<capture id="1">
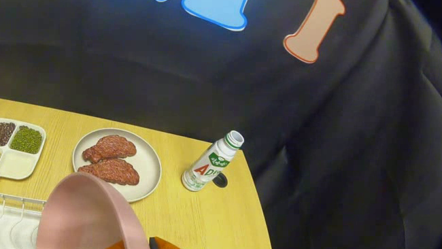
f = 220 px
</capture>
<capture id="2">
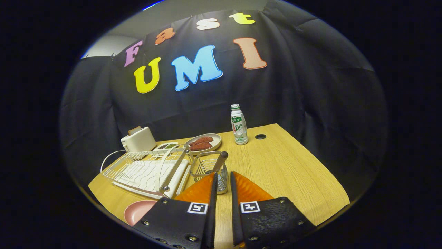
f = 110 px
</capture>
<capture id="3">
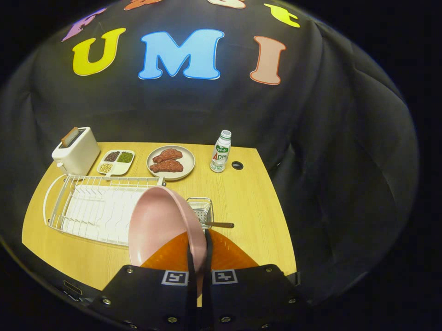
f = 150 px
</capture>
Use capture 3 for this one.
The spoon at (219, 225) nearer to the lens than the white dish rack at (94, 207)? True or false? True.
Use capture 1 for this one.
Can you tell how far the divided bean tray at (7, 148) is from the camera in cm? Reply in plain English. Close to 30.2cm.
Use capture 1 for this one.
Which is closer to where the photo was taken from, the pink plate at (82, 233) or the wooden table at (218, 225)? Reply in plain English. The pink plate sits closer.
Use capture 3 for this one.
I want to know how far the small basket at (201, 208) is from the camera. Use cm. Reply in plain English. Roughly 44.6cm.
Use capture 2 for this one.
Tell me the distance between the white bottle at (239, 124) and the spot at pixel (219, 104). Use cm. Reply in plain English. ~27.7cm
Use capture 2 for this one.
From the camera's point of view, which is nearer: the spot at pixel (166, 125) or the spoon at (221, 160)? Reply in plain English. Going with the spoon at (221, 160).
